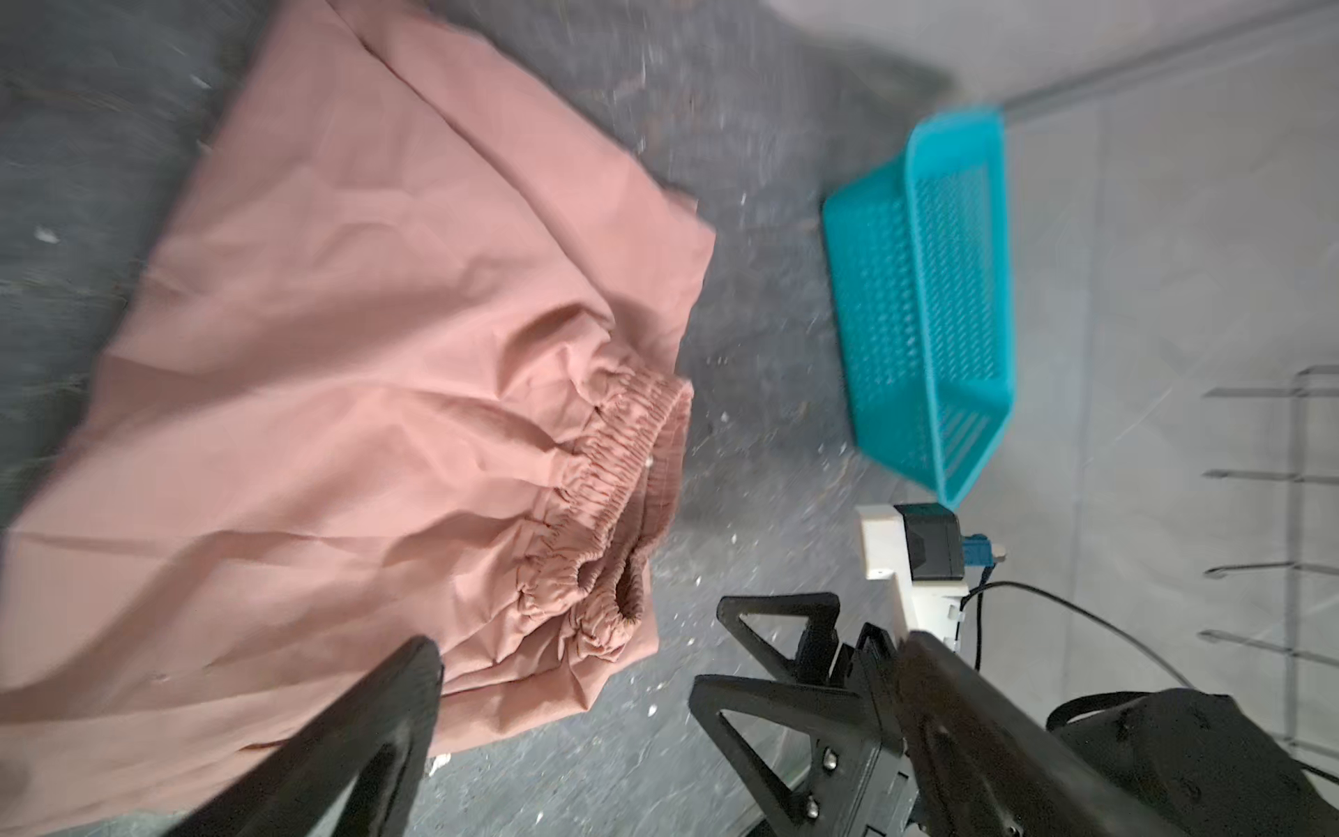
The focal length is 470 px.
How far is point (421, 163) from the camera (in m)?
0.215
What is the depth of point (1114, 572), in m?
0.551
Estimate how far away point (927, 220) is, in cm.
57.2
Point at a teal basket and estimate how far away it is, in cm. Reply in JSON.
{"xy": [913, 224], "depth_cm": 38.3}
